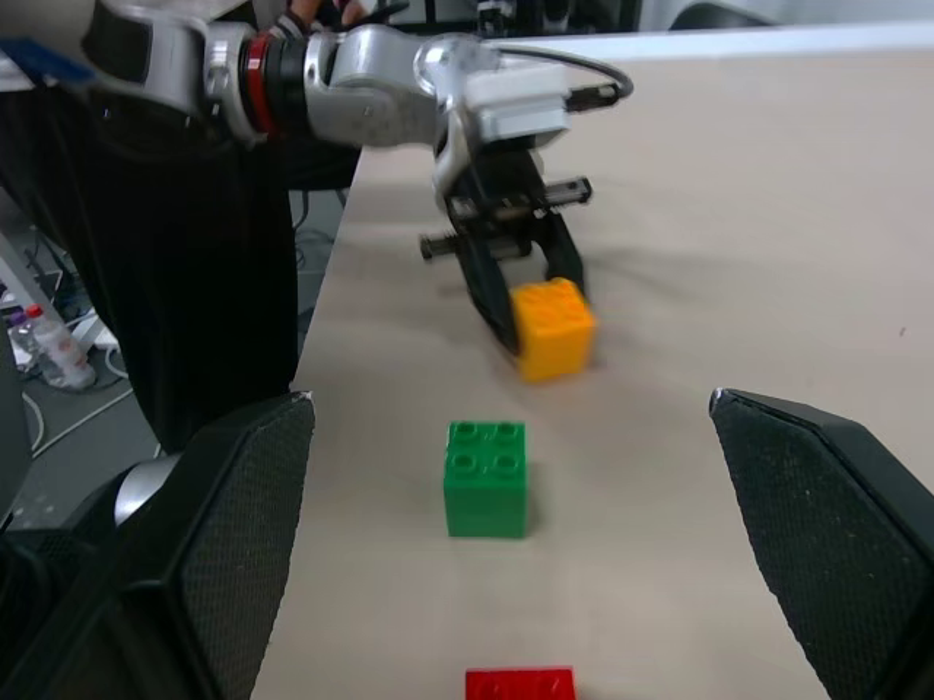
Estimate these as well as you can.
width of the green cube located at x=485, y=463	0.029 m
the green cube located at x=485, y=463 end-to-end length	0.044 m
